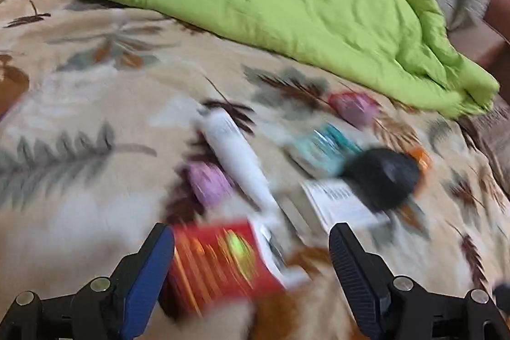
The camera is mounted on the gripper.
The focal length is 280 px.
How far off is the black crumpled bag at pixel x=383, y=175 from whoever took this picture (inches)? 9.5
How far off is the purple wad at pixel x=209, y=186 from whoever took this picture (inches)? 8.0
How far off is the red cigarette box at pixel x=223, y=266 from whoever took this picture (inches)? 6.3
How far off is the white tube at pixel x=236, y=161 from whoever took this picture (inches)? 9.0
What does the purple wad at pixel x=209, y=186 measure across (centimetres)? 2.7
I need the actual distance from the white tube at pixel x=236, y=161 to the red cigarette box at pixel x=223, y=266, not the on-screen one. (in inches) 3.7
